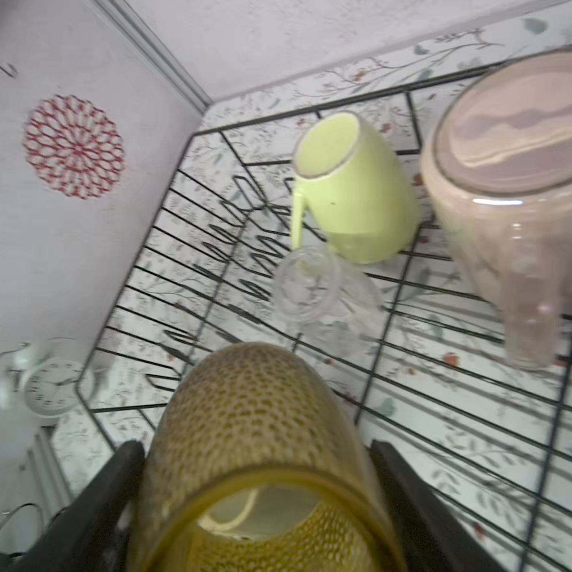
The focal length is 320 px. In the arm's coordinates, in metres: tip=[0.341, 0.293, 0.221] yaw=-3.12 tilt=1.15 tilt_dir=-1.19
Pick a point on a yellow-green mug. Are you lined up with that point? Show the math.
Yellow-green mug: pixel (354, 189)
Spot straight below the gripper: (259, 462)
Offset right in the picture ≈ 0.019 m
Offset up in the picture ≈ 0.168 m
Picture right, in the arm's axes = (cos(yaw), sin(yaw)) = (cos(-3.12), sin(-3.12)) = (-1.000, -0.022)
Picture up, in the arm's axes = (-sin(yaw), cos(yaw)) = (0.022, -1.000)
Move = offset right × picture right + offset up × picture up = 0.019 × (-1.000, -0.022) + 0.168 × (0.022, -1.000) = (-0.015, -0.168) m
Target = tip + move = (0.341, 0.293) + (-0.015, -0.168) = (0.326, 0.125) m
Length of the move = √((-0.015)² + (-0.168)²) = 0.169 m
Lined up (within 0.02 m)? 0.169 ≥ 0.02, so no
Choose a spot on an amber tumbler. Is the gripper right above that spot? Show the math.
Amber tumbler: pixel (269, 459)
Spot straight below the gripper: (259, 462)
Offset right in the picture ≈ 0.023 m
Offset up in the picture ≈ -0.002 m
Picture right, in the arm's axes = (cos(yaw), sin(yaw)) = (cos(-3.12), sin(-3.12)) = (-1.000, -0.022)
Picture up, in the arm's axes = (-sin(yaw), cos(yaw)) = (0.022, -1.000)
Move = offset right × picture right + offset up × picture up = 0.023 × (-1.000, -0.022) + (-0.002) × (0.022, -1.000) = (-0.023, 0.001) m
Target = tip + move = (0.341, 0.293) + (-0.023, 0.001) = (0.318, 0.294) m
Length of the move = √((-0.023)² + 0.001²) = 0.023 m
Lined up (within 0.02 m)? 0.023 ≥ 0.02, so no
